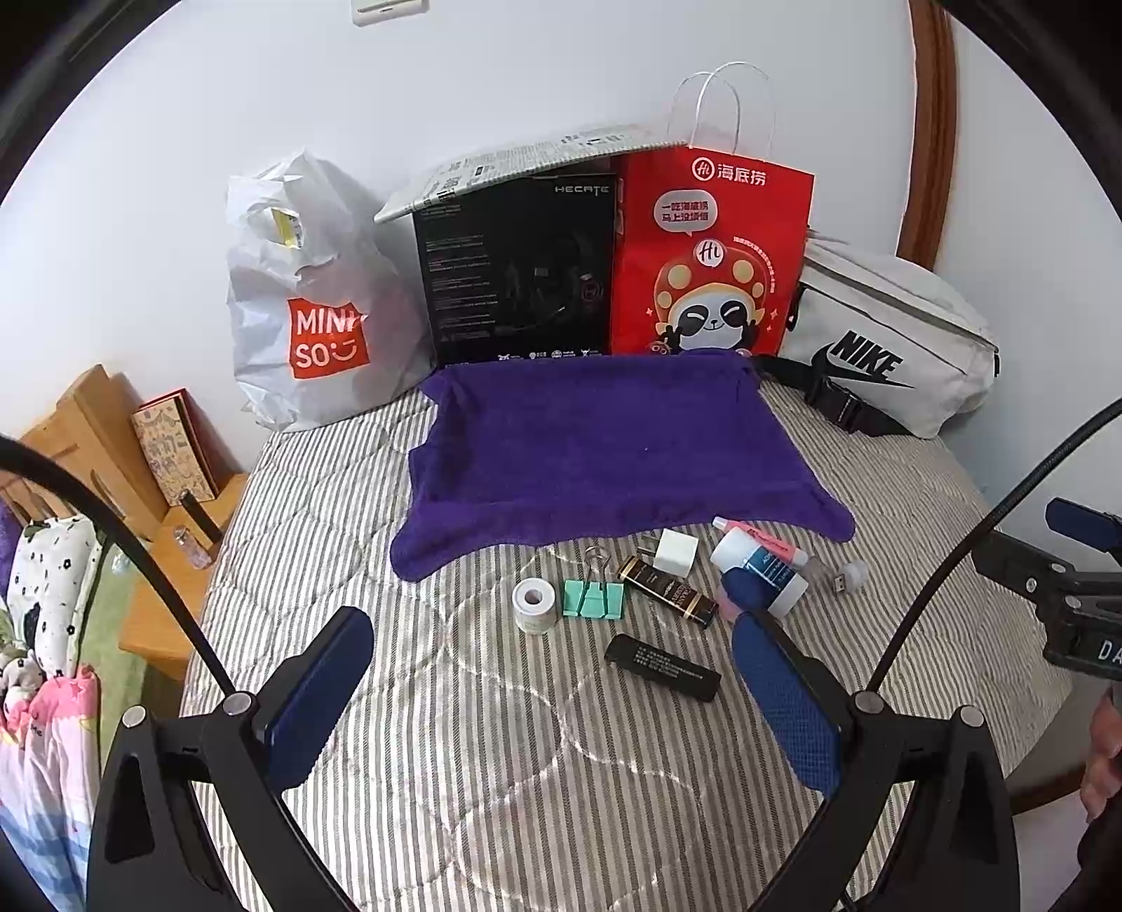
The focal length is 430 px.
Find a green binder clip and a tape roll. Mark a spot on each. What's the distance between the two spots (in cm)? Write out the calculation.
Green binder clip: pixel (594, 595), depth: about 29.5 cm
Tape roll: pixel (534, 605), depth: about 27.5 cm
Offset across the image: about 4.1 cm
Depth offset = 29.5 - 27.5 = 2.0 cm
Distance = sqrt(offset across the image^2 + depth offset^2) = sqrt(4.1^2 + 2.0^2) = 4.6 cm
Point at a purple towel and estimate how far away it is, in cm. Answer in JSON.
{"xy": [603, 450], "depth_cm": 40.7}
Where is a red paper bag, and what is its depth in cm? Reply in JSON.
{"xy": [708, 260], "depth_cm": 40.9}
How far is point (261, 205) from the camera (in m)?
0.23
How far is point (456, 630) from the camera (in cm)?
29.2
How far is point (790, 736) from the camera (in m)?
0.07
